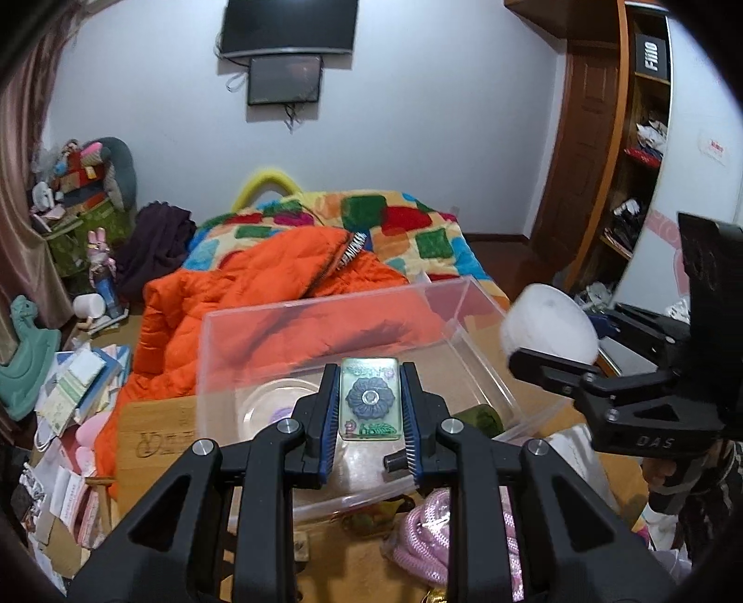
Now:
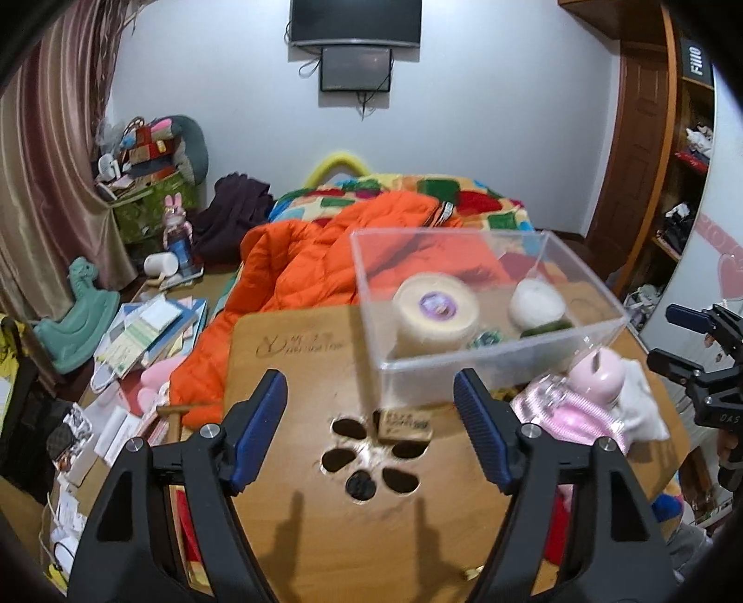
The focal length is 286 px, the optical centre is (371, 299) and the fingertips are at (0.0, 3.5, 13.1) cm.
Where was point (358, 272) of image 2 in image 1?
[201, 371]
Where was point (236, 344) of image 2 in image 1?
[120, 439]
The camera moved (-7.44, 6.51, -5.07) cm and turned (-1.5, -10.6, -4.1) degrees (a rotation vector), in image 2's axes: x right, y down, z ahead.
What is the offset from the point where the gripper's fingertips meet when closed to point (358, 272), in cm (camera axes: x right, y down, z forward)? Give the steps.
In image 1: (201, 371)
Lens distortion: too large to triangulate
Depth ~ 22.2 cm
Right of the camera = (x - centre x) * depth / focal length = (358 - 371) * 22.2 / 286 = -1.0 cm
Down from the camera = (y - centre y) * depth / focal length = (272 - 299) * 22.2 / 286 = -2.1 cm
Offset = (right, down, depth) - fingertips = (-1.0, -2.1, 22.2) - (0.0, 3.5, 13.1) = (-1.0, -5.6, 9.1) cm
Would the fingertips close on that exact spot? no
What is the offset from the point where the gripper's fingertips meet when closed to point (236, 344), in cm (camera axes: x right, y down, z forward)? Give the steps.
In image 1: (120, 439)
Lens distortion: too large to triangulate
Depth ~ 25.3 cm
Right of the camera ~ -13.1 cm
Down from the camera ~ 4.3 cm
Offset = (right, down, depth) - fingertips = (-13.1, 4.3, 25.3) - (0.0, 3.5, 13.1) = (-13.1, 0.8, 12.2) cm
Would the fingertips close on that exact spot? no
